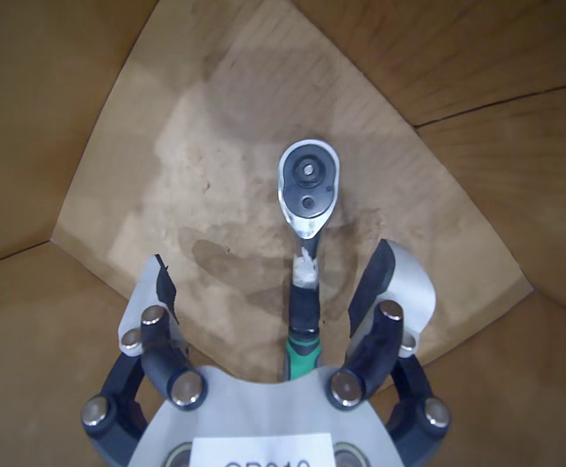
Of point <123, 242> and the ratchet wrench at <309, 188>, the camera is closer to the ratchet wrench at <309, 188>.
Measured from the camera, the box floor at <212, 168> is 12.6 cm away.
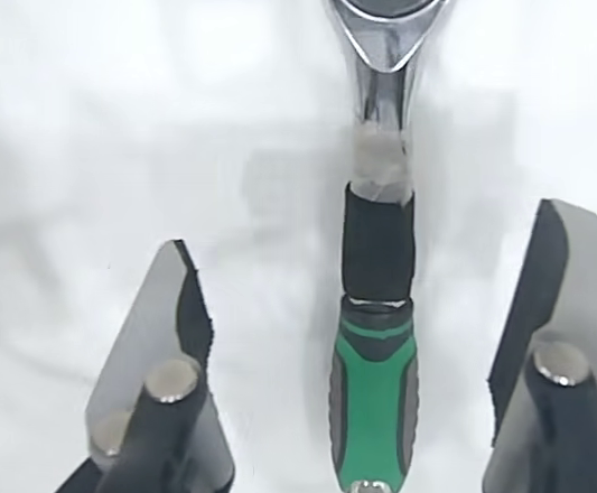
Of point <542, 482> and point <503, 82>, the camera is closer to point <542, 482>.
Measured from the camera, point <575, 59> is 12.6 cm away.
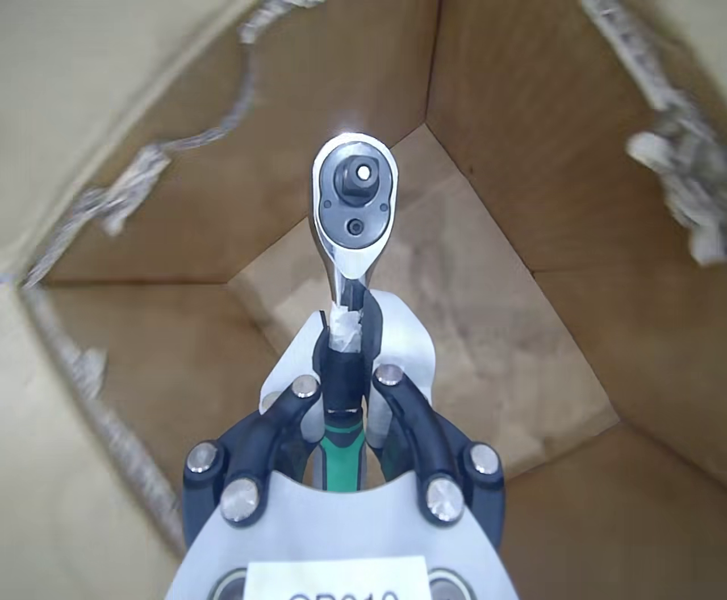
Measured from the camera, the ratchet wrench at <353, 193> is 9.7 cm away.
